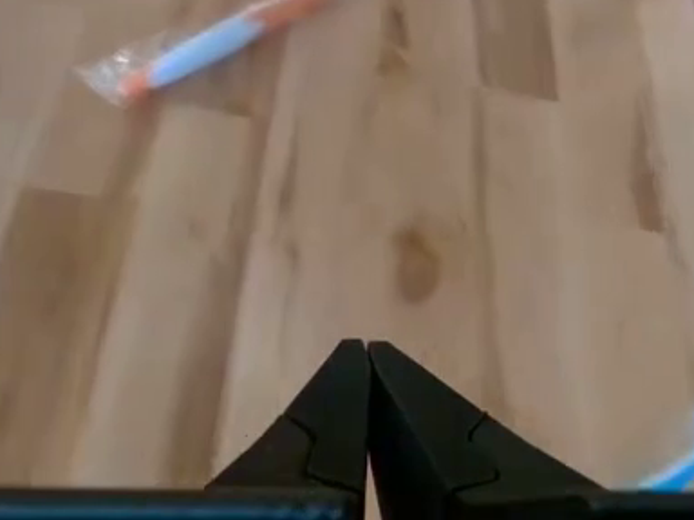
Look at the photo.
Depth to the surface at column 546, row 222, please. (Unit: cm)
25.4 cm
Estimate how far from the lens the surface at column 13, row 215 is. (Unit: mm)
208 mm
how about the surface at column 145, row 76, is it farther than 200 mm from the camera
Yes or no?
yes
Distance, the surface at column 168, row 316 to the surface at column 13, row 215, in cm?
7.0 cm
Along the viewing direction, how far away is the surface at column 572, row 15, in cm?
31.7 cm
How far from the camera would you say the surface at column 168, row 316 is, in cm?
20.4 cm
